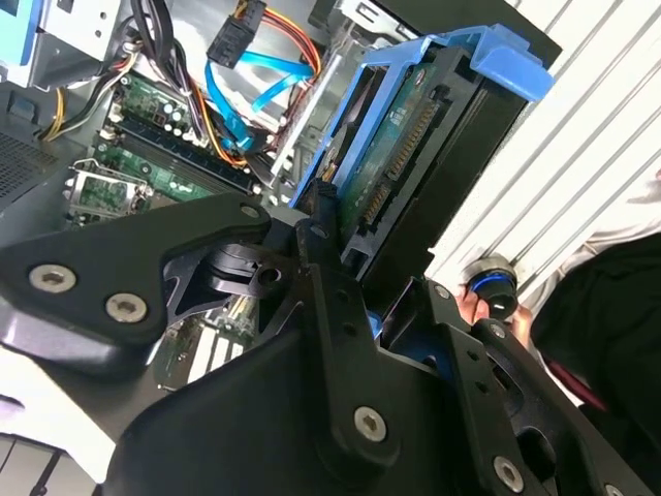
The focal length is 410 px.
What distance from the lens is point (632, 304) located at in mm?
717

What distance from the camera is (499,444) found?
71mm

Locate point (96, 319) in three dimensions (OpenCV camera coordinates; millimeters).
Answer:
(-36, 11, 62)

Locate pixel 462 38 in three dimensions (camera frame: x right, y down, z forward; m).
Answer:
(0.037, -0.058, 0.113)

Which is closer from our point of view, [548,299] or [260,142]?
[260,142]

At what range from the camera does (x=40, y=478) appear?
50.53 inches

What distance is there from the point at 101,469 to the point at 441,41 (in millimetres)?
133

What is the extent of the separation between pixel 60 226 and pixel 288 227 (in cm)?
42.2

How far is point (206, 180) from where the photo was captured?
1.352 feet

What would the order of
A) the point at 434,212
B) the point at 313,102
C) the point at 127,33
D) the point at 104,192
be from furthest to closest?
the point at 104,192 > the point at 127,33 > the point at 313,102 > the point at 434,212

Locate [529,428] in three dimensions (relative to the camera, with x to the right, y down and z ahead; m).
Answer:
(0.049, 0.044, 0.098)

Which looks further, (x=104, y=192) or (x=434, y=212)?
(x=104, y=192)

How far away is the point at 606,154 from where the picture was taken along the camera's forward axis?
1.451 ft

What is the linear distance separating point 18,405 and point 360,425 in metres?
0.056

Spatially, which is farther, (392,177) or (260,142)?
(260,142)

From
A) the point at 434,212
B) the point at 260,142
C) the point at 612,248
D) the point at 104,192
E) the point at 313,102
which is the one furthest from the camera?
the point at 612,248

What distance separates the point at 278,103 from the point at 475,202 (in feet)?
0.807

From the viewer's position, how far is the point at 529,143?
1.422 feet

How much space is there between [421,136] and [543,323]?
0.844m

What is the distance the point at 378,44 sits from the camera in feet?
0.758

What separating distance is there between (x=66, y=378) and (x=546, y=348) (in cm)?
96.2

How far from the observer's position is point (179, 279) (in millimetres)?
93

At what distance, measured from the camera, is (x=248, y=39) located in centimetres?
21.2
